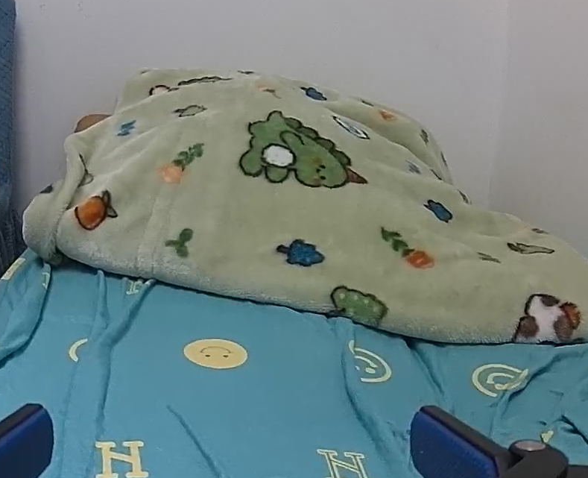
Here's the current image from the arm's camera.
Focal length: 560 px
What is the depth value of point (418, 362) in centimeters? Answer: 65 cm
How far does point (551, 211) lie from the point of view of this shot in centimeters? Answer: 117 cm
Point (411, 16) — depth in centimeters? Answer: 129 cm
